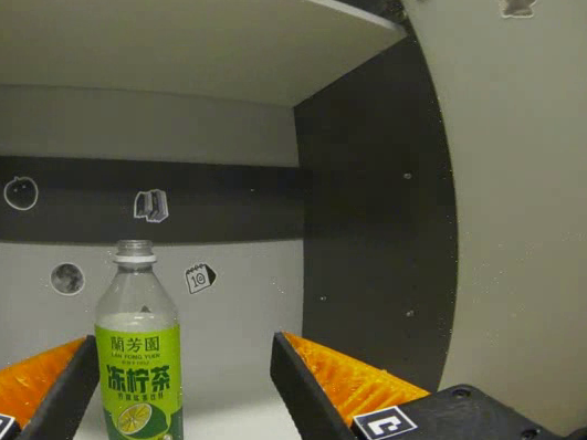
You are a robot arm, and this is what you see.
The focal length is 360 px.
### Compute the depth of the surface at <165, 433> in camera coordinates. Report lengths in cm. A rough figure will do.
21 centimetres.

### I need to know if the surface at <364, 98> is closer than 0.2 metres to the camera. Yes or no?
No.

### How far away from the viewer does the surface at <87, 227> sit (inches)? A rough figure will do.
14 inches.

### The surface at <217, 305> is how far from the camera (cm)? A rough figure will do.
45 centimetres.

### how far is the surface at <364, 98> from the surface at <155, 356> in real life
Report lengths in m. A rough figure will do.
0.37 metres.

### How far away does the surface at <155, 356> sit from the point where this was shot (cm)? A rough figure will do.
20 centimetres.

